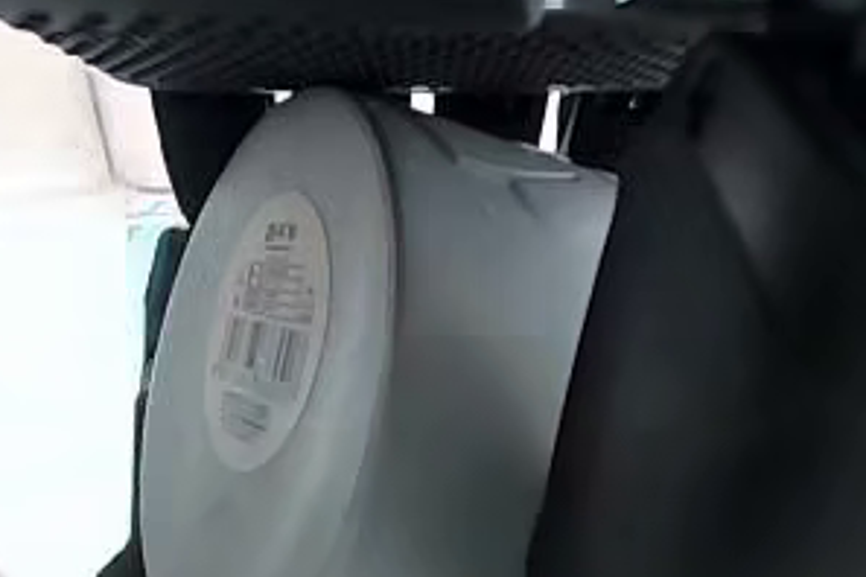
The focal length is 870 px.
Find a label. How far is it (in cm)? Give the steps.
Pixel: (284, 374)
Endpoints: (243, 471), (294, 193)
Size in pixels = sqrt((294 - 243)**2 + (471 - 193)**2) = 283 px
Real size ~ 2.6 cm
Distance = focal length * real size / size in pixels = 870 * 2.6 / 283 = 8.0 cm
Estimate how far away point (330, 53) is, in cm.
7.3
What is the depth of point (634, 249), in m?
0.06
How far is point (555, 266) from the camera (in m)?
0.08
